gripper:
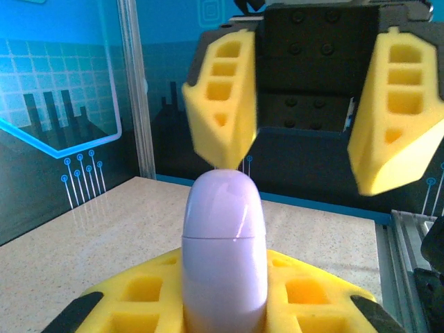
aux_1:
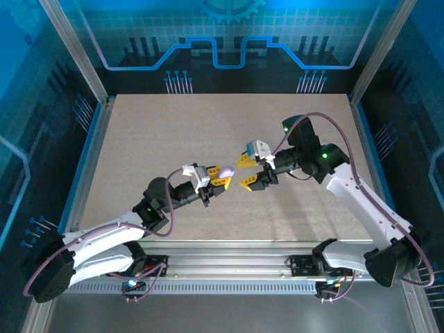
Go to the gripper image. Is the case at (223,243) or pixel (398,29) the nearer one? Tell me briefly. the case at (223,243)
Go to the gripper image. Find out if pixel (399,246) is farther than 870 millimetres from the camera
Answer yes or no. no
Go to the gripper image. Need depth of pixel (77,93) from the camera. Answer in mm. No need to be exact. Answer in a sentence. Its depth is about 677 millimetres.
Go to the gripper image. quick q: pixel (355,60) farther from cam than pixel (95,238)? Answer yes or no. no
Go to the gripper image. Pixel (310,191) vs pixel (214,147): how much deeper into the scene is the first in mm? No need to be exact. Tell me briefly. Roughly 618 millimetres.
